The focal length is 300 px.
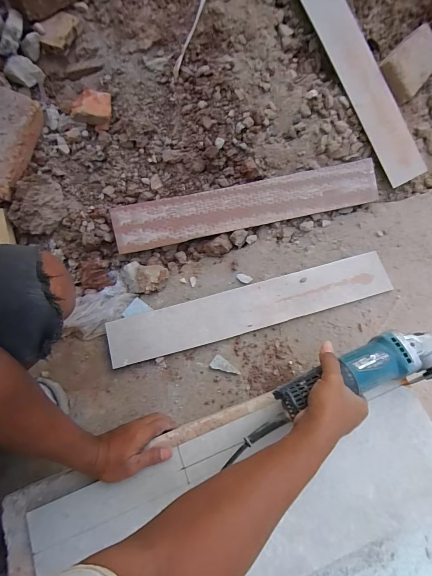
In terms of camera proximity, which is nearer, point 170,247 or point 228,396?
point 228,396

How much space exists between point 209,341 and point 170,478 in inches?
9.57

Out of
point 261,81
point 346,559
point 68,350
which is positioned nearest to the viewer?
point 346,559

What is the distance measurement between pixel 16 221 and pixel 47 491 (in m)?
0.47

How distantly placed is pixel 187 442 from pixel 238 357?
0.656ft

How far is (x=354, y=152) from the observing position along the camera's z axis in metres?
0.72

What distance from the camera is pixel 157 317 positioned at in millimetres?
628

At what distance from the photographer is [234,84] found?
680 mm

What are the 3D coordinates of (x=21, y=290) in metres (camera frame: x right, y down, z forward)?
(-0.203, 0.002, 0.318)

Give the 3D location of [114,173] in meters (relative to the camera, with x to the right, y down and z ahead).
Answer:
(-0.221, -0.249, 0.663)

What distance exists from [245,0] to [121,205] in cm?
54.6

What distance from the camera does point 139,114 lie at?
0.65 m

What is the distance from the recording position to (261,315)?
2.059 ft

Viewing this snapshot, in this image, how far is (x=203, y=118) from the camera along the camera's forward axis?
665 mm

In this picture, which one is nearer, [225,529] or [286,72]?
[225,529]

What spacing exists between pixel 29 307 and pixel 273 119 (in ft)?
2.17

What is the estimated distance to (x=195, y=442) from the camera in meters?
0.46

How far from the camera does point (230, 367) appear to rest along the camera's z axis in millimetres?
599

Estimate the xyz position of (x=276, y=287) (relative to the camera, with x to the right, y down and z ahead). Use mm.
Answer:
(129, -1, 647)

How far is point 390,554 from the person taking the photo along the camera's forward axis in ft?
1.64

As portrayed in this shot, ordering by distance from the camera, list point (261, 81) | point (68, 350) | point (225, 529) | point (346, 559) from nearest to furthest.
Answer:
point (225, 529)
point (346, 559)
point (68, 350)
point (261, 81)

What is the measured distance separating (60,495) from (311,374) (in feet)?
1.32
